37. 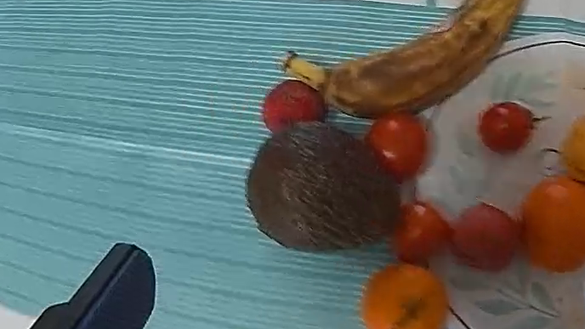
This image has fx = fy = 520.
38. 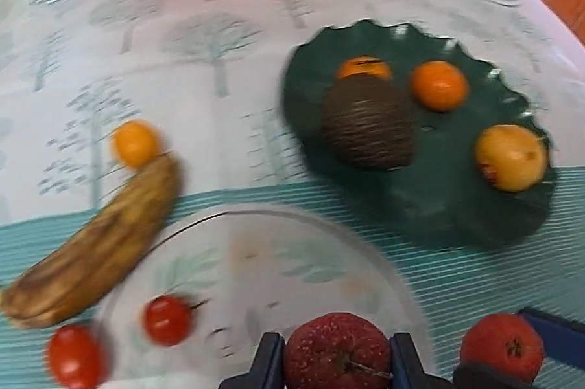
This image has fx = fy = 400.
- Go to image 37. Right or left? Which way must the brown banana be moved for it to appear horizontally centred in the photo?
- Left.
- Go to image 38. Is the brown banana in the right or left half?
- Left.
